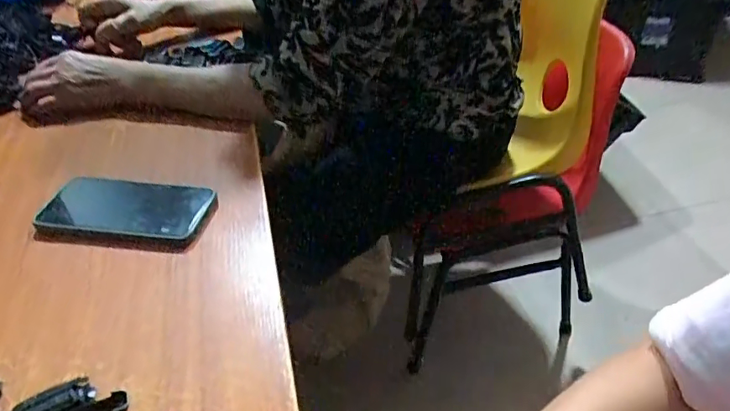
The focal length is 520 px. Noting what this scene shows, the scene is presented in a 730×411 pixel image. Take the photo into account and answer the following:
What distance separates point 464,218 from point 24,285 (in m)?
0.612

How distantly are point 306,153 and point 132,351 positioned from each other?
38.9 centimetres

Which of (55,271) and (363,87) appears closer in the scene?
(55,271)

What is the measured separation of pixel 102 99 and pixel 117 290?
0.342 metres

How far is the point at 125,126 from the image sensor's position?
2.076 ft

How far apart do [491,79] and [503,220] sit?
0.776 feet

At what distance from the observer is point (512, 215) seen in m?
0.854

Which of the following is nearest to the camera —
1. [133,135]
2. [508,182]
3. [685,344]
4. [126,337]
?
[685,344]

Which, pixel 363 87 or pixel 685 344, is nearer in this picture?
pixel 685 344

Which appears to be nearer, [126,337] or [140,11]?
[126,337]

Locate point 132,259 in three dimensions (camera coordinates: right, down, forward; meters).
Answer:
(-0.212, 0.049, 0.472)

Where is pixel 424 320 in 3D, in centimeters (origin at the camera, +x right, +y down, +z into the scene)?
(11.6, 22.3, 100.1)

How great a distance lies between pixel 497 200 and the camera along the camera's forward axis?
83.5 cm

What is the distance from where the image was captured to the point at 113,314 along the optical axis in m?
0.425

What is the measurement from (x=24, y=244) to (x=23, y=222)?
0.148 feet

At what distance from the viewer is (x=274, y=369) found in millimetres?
377

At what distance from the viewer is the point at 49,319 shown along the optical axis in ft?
1.394

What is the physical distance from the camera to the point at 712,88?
1858 millimetres

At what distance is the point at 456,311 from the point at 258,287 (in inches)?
24.80

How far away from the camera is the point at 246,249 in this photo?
1.519 ft

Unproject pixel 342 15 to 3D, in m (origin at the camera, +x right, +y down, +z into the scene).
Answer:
(-0.026, -0.225, 0.612)

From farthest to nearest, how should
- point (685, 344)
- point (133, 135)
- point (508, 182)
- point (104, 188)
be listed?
point (508, 182), point (133, 135), point (104, 188), point (685, 344)

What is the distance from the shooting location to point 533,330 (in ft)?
3.397
